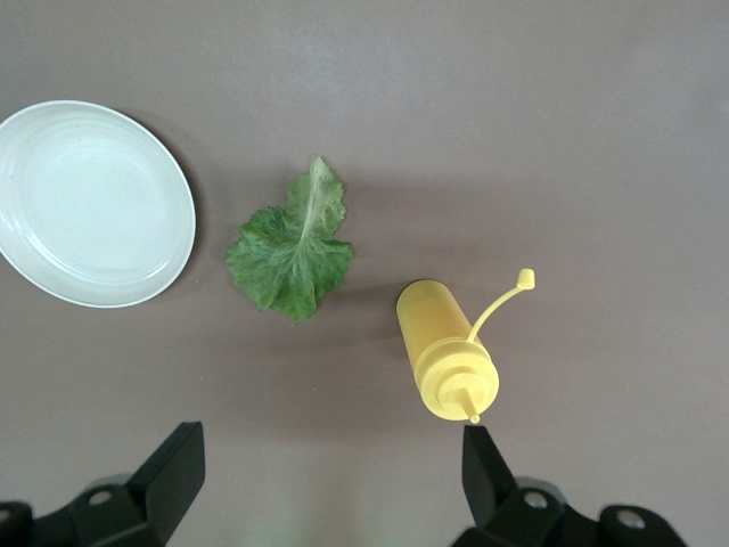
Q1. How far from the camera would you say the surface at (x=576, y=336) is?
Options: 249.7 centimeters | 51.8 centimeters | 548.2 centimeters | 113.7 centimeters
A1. 51.8 centimeters

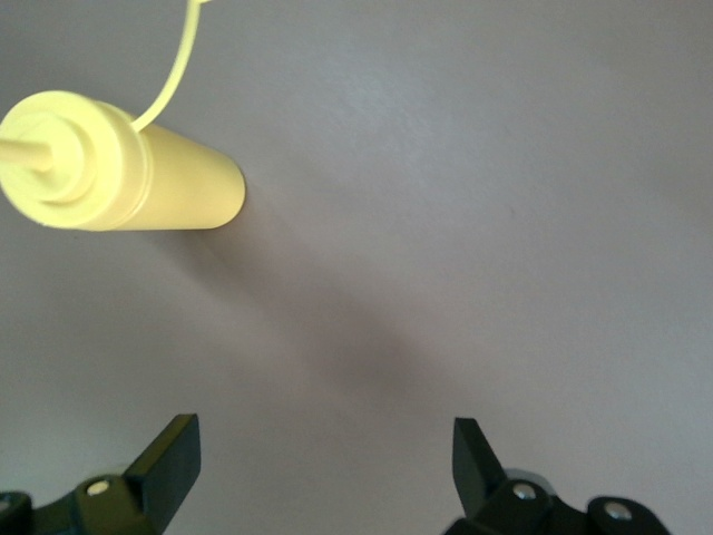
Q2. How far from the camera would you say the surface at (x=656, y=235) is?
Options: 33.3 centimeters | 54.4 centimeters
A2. 33.3 centimeters

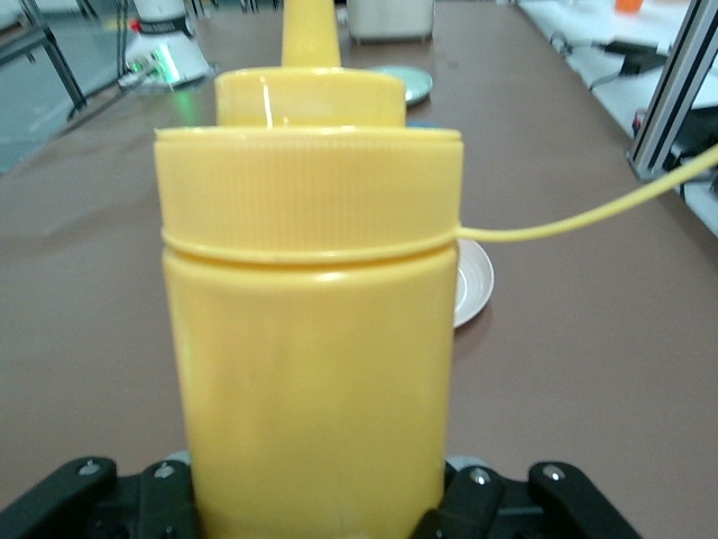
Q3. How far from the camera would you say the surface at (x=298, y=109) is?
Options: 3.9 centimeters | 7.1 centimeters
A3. 7.1 centimeters

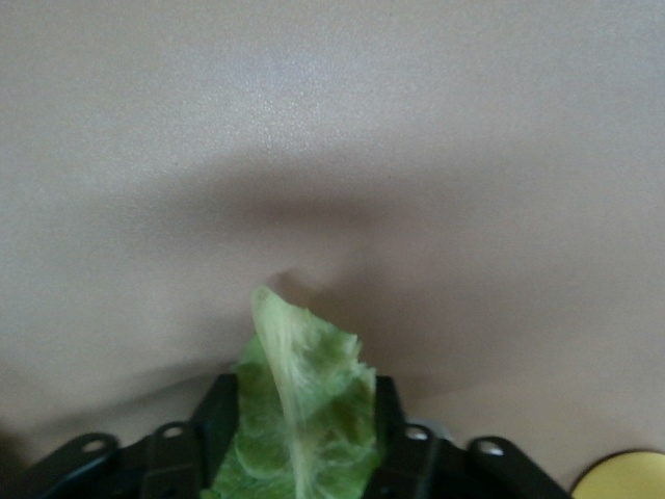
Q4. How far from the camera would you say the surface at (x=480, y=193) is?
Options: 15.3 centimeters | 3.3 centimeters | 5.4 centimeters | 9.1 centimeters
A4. 15.3 centimeters

